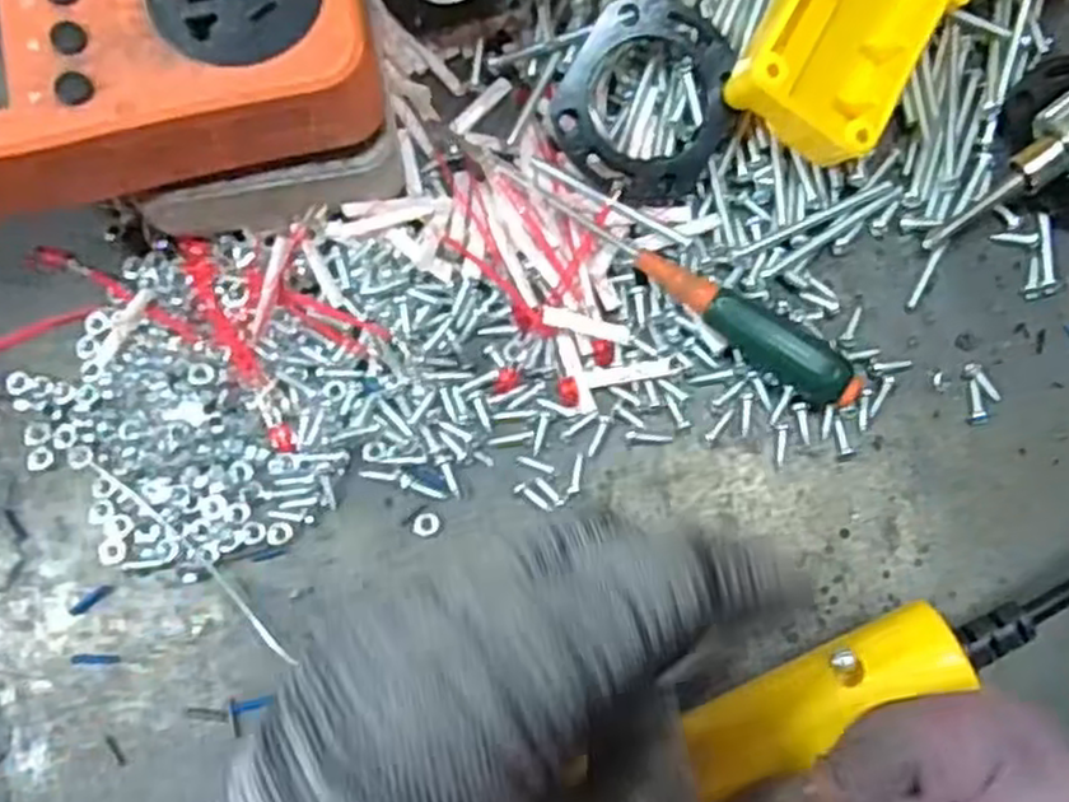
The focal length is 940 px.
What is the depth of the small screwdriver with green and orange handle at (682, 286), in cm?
28.6
